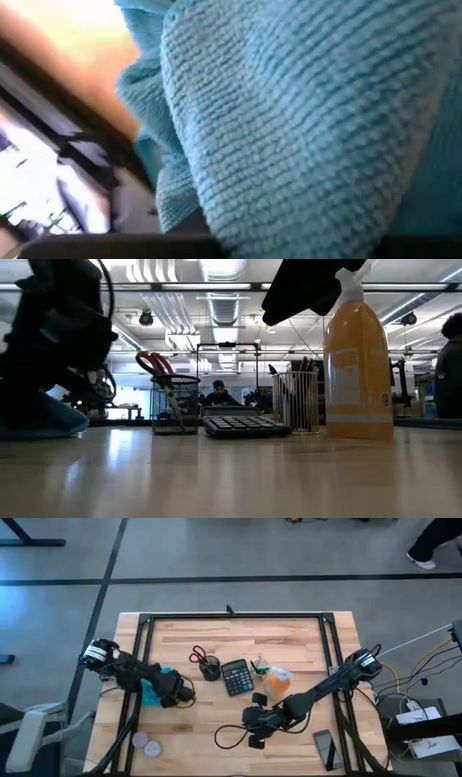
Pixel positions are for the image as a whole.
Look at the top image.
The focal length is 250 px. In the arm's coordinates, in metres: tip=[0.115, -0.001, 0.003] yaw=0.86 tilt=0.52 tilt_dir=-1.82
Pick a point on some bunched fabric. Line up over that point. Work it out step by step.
Bunched fabric: pixel (215, 198)
Where the gripper would land: (271, 158)
Offset right in the picture ≈ 0.004 m
Offset up in the picture ≈ 0.029 m (as if seen from straight overhead; perspective puts the point's pixel below the landing spot)
Picture right, in the arm's axes = (cos(yaw), sin(yaw)) = (cos(0.86), sin(0.86)) = (0.652, 0.758)
Picture up, in the arm's axes = (-sin(yaw), cos(yaw)) = (-0.758, 0.652)
Move = offset right × picture right + offset up × picture up = 0.004 × (0.652, 0.758) + 0.029 × (-0.758, 0.652) = (-0.019, 0.022) m
Goal = tip + move = (0.115, -0.001) + (-0.019, 0.022) = (0.096, 0.021) m
Distance to move = √((-0.019)² + 0.022²) = 0.029 m
Lined up before moving (within 0.02 m)? 0.029 ≥ 0.02, so no
